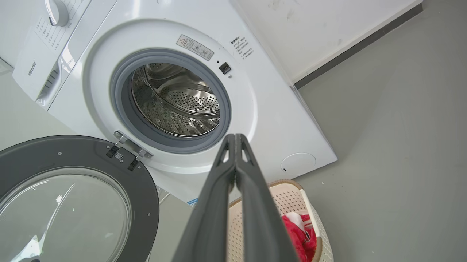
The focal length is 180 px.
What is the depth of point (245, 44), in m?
0.38
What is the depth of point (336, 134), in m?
0.69
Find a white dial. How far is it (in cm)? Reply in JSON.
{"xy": [57, 19], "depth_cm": 36.7}
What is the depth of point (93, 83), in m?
0.48
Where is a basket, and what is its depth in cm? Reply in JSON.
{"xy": [287, 192], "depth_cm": 54.9}
